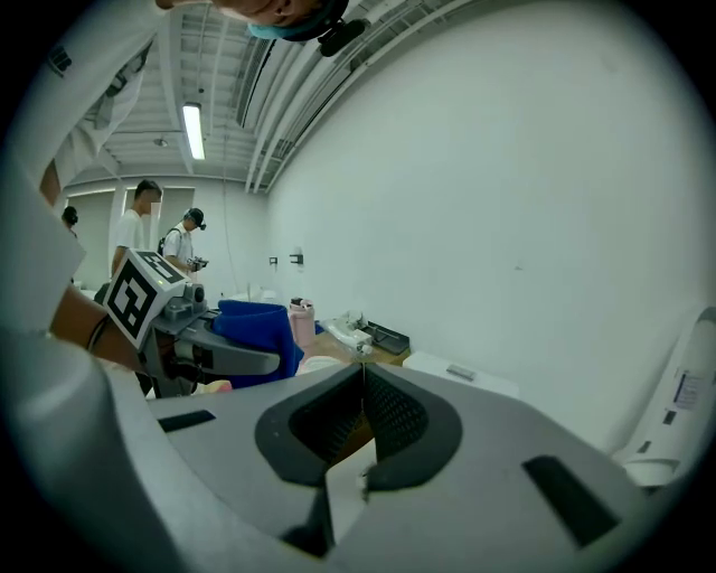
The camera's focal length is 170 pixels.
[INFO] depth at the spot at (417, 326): 0.727 m.
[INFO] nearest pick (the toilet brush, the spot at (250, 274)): No toilet brush in this image.
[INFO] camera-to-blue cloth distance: 0.139 m.
